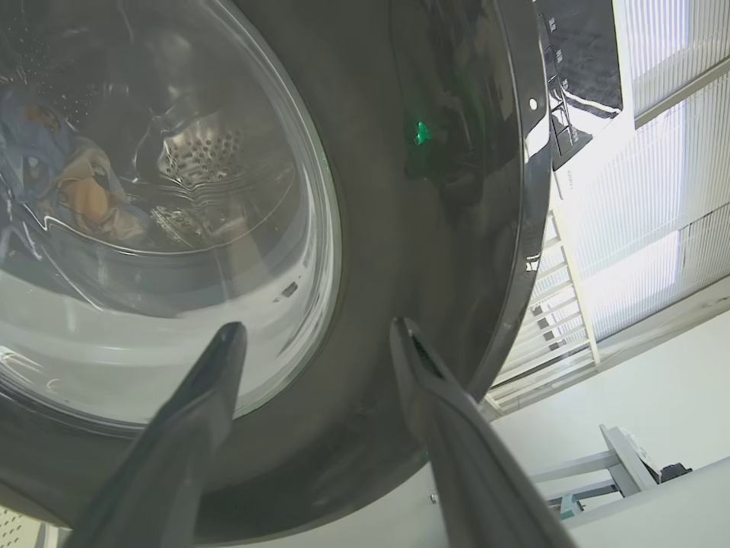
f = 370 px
<question>Which one is closer to the lens, point [699, 109] or point [621, 483], in this image? Tell me briefly.</question>
<answer>I'd say point [621, 483].</answer>
<question>Depth of point [560, 430] from the viewer? Round it. Tell me briefly.</question>
<answer>1.8 m.</answer>
<question>At what distance from the camera does point [696, 431] appear? Round it. Tell me briefly.</question>
<answer>Estimated at 1.6 m.</answer>
<question>Report the depth value at point [721, 412]. Round it. Tell me briefly.</question>
<answer>Around 1.6 m.</answer>
<question>What is the distance between the camera and point [699, 399]? Round it. Tell me briefly.</question>
<answer>I'd say 1.7 m.</answer>
